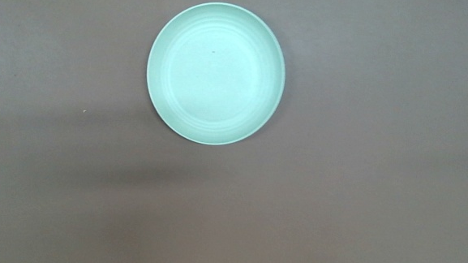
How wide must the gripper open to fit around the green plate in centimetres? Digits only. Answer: 22.8
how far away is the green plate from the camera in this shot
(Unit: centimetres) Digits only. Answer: 53.3
